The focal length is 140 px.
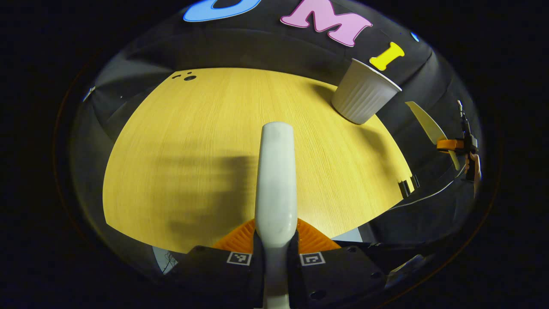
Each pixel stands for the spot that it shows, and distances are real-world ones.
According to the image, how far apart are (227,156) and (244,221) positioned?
0.14m

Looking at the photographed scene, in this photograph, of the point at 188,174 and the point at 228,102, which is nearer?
the point at 188,174

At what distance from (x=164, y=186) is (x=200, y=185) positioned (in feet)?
0.24

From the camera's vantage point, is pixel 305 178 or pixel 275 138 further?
pixel 305 178

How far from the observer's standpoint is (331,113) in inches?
16.97

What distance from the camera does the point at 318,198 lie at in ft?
0.80

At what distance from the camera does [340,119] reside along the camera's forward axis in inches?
16.61

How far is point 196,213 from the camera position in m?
0.18

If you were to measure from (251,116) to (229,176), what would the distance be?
0.599ft

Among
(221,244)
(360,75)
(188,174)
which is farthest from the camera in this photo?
(360,75)

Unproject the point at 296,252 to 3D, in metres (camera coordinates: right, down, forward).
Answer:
(0.016, 0.077, 0.075)

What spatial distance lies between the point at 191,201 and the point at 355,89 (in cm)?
54.3

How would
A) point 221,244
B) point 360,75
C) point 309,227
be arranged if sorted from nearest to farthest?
1. point 221,244
2. point 309,227
3. point 360,75

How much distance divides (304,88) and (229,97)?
310 millimetres

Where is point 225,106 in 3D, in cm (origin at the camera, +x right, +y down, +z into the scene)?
(-13.0, -15.4, 33.0)

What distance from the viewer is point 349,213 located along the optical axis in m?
0.24

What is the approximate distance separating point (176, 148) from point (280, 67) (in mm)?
560

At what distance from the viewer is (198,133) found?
0.866 ft

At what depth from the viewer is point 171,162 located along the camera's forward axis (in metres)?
0.21

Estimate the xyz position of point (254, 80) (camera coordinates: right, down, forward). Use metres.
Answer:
(-0.074, -0.324, 0.441)

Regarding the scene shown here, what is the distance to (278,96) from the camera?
407 mm

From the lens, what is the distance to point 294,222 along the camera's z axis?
0.10 metres

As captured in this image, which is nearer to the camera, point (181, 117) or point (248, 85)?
point (181, 117)
